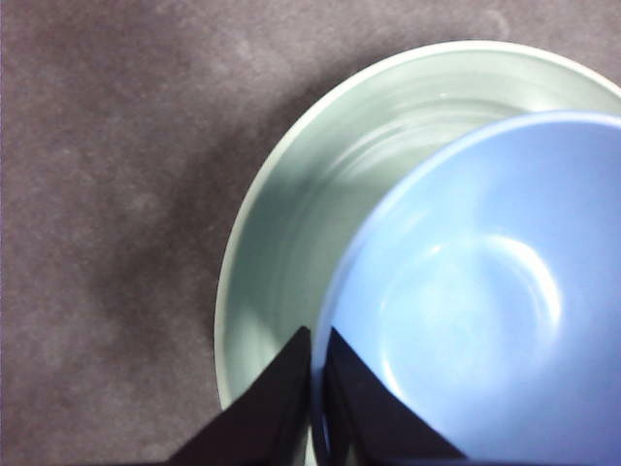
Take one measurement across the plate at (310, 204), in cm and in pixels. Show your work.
Actual size: about 14.6 cm
Opposite edges: (216, 295), (544, 51)
Apparent size = sqrt((544 - 216)^2 + (295 - 51)^2) = 409 px
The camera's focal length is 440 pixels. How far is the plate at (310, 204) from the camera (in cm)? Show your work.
Depth = focal length * actual size / apparent size = 440 * 14.6 / 409 = 15.7 cm
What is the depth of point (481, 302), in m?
0.160
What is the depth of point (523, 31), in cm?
19.5
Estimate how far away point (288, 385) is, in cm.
8.9
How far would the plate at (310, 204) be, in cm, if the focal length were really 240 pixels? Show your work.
Depth = focal length * actual size / apparent size = 240 * 14.6 / 409 = 8.6 cm
